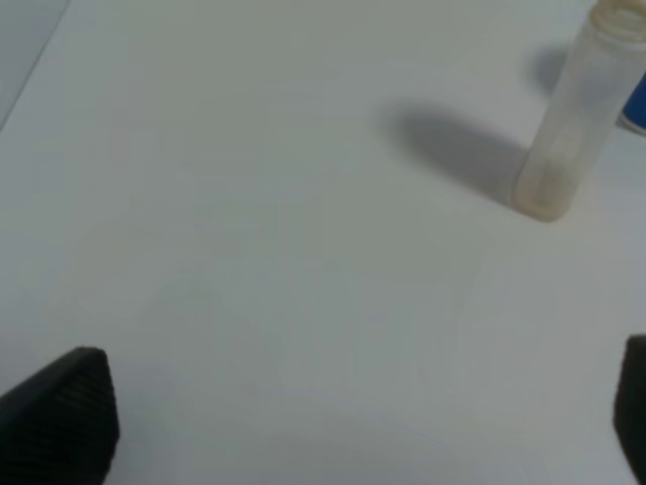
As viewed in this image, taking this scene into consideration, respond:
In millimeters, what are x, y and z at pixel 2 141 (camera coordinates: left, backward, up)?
(242, -459, 77)

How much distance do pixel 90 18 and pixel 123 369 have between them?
36.1cm

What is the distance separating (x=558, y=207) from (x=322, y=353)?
199 mm

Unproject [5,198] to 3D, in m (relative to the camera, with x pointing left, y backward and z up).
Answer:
(0.222, -0.424, 0.033)

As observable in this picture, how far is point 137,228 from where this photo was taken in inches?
16.33

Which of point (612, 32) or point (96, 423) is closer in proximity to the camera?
point (96, 423)

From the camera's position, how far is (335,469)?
1.059ft

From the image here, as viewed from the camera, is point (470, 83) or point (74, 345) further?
point (470, 83)

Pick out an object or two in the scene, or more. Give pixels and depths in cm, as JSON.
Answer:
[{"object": "table", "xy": [253, 254], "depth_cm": 40.7}]

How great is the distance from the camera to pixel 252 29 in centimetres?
56.2

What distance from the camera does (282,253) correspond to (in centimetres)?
40.9

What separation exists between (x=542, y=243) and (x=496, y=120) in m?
0.126

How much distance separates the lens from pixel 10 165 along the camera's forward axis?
44.4cm

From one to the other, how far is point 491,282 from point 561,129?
0.105 m

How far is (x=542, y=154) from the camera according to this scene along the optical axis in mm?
405

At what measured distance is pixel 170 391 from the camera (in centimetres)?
34.4

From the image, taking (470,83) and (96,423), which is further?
(470,83)

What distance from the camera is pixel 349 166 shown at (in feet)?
1.518
